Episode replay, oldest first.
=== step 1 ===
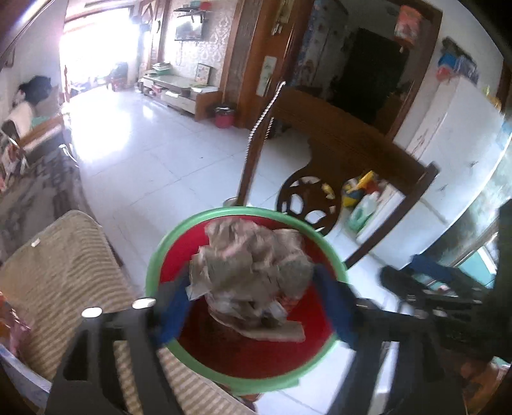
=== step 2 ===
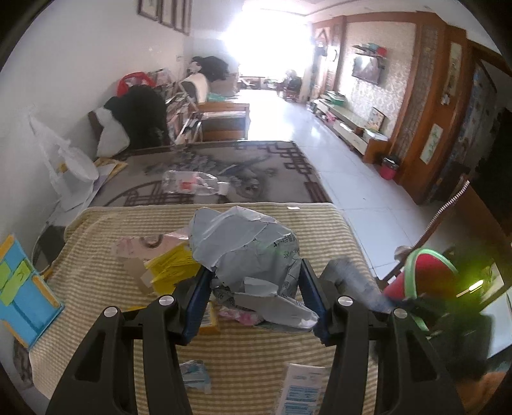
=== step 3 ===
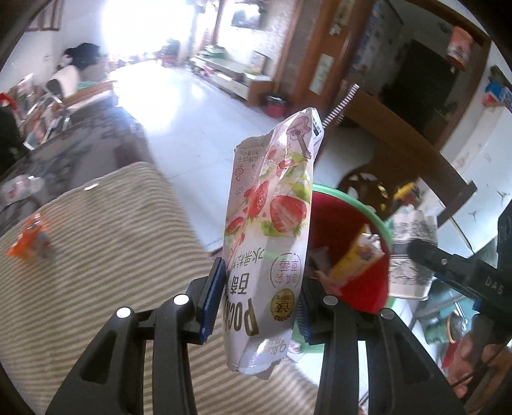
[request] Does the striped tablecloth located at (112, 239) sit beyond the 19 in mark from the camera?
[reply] no
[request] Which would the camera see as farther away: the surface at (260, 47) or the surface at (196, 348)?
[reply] the surface at (260, 47)
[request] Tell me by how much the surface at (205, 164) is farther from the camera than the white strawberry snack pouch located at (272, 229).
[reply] 53 in
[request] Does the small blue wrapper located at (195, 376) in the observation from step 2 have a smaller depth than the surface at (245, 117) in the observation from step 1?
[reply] yes
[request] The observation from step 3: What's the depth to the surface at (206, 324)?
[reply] 3 in
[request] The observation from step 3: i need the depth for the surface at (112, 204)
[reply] 10 in
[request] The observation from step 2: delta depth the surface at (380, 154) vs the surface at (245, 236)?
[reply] 81 in
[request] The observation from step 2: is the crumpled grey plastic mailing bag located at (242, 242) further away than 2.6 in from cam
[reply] yes
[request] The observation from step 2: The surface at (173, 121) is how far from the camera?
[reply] 47 in
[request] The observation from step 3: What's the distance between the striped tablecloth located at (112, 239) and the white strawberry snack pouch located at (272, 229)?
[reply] 10 in
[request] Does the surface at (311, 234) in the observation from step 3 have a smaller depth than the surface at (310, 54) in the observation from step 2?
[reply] yes
